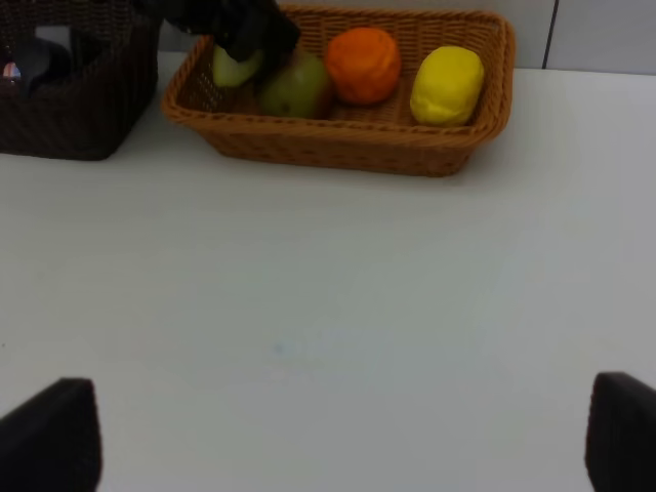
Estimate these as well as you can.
What depth would a depth sensor at the camera report for pixel (351, 31)?
A. 59.0 centimetres
B. 36.2 centimetres
C. 96.2 centimetres
Answer: A. 59.0 centimetres
Verify: pixel (148, 352) has smaller depth from the camera than pixel (425, 468).
A. No
B. Yes
Answer: A. No
In three-dimensional space, how far apart are pixel (148, 352) and pixel (381, 36)?
A. 86.4 centimetres
B. 35.6 centimetres
C. 55.5 centimetres
Answer: B. 35.6 centimetres
At what distance from the camera does pixel (326, 141) appear?
A. 31.8 centimetres
B. 139.2 centimetres
C. 85.1 centimetres
D. 52.0 centimetres
Answer: D. 52.0 centimetres
pixel (325, 249) or pixel (381, 36) nearer to camera
A. pixel (381, 36)
B. pixel (325, 249)
Answer: B. pixel (325, 249)
Please compute the straight-line distance between pixel (351, 31) and pixel (325, 249).
A. 22.6 centimetres
B. 38.0 centimetres
Answer: A. 22.6 centimetres
Depth estimate for pixel (615, 330), please.
A. 83.0 centimetres
B. 42.8 centimetres
Answer: B. 42.8 centimetres
Roughly how far is pixel (326, 141) from pixel (425, 468) in the actual scene?
A. 27.3 centimetres
B. 41.7 centimetres
Answer: A. 27.3 centimetres
